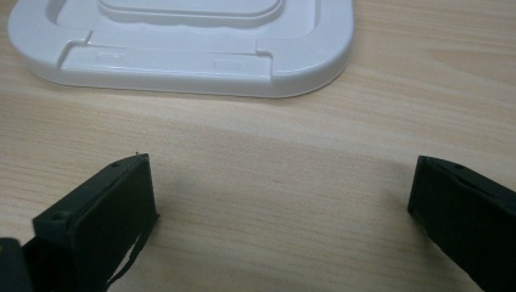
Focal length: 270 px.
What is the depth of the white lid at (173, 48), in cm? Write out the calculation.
True size ≈ 15.0 cm
Edges: (17, 48), (351, 48)
Apparent size = 351 - 17 = 334 px
Distance from the camera = focal length × true size / apparent size = 270 × 15.0 / 334 = 12.1 cm
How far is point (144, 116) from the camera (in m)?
0.116
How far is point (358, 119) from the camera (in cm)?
11.5
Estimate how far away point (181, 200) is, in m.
0.099
